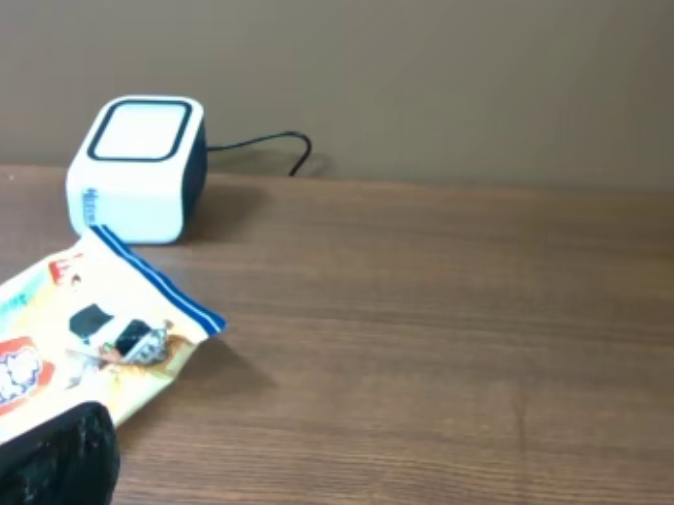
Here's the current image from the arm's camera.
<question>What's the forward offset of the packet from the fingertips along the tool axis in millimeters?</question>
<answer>Approx. 204 mm</answer>
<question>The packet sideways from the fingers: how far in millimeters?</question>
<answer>Left 180 mm</answer>
